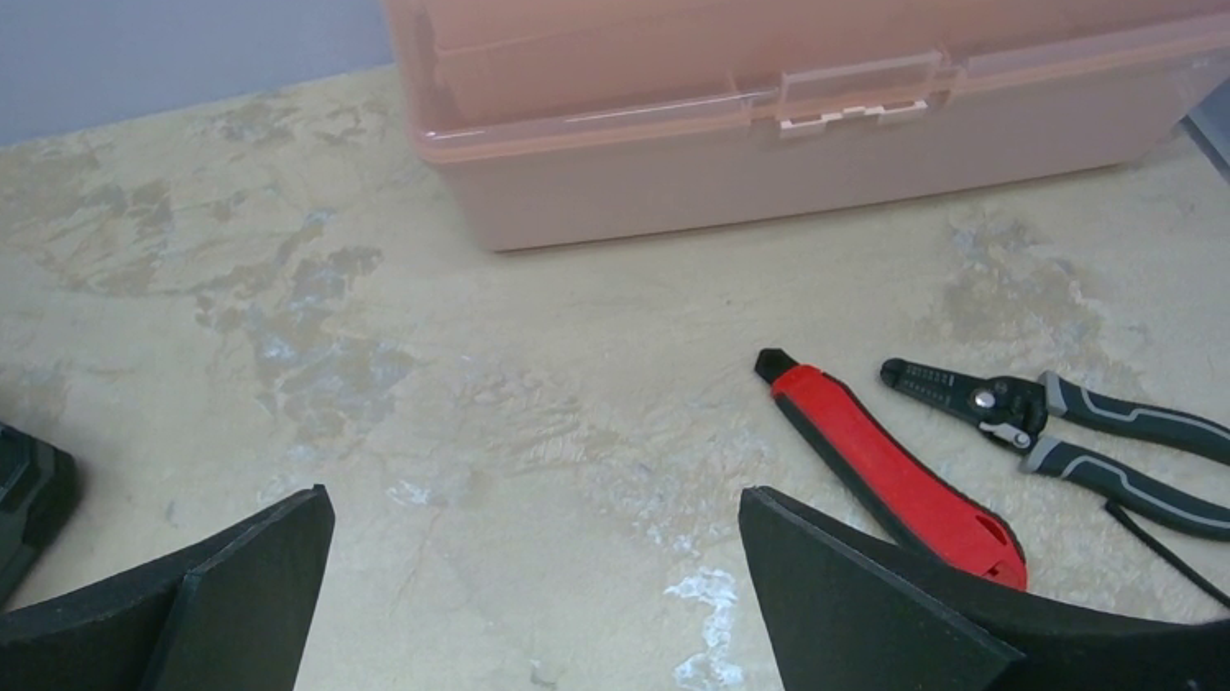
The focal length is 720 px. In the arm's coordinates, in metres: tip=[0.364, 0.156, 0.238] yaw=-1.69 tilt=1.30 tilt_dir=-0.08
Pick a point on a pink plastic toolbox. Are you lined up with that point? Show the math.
Pink plastic toolbox: pixel (675, 74)
Going straight down, the gripper lands at: (617, 650)
Error right in the image ≈ 0.054 m
Error up in the image ≈ 0.231 m
Image right, in the arm's axes = (cos(yaw), sin(yaw)) = (cos(-1.69), sin(-1.69)) = (-0.119, -0.993)
Image up, in the arm's axes = (-sin(yaw), cos(yaw)) = (0.993, -0.119)
Move = error right · image right + error up · image up = 0.054 · (-0.119, -0.993) + 0.231 · (0.993, -0.119) = (0.223, -0.081) m
Goal = tip + move = (0.364, 0.156) + (0.223, -0.081) = (0.587, 0.075) m
Length of the move = √(0.223² + (-0.081)²) = 0.237 m
Lined up (within 0.02 m)? 0.237 ≥ 0.02, so no
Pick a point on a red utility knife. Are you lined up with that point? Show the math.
Red utility knife: pixel (936, 522)
Going straight down, the gripper lands at: (617, 650)
Error right in the image ≈ 0.151 m
Error up in the image ≈ 0.045 m
Image right, in the arm's axes = (cos(yaw), sin(yaw)) = (cos(-1.69), sin(-1.69)) = (-0.119, -0.993)
Image up, in the arm's axes = (-sin(yaw), cos(yaw)) = (0.993, -0.119)
Move = error right · image right + error up · image up = 0.151 · (-0.119, -0.993) + 0.045 · (0.993, -0.119) = (0.027, -0.155) m
Goal = tip + move = (0.364, 0.156) + (0.027, -0.155) = (0.391, 0.001) m
Length of the move = √(0.027² + (-0.155)²) = 0.157 m
Lined up (within 0.02 m)? 0.157 ≥ 0.02, so no
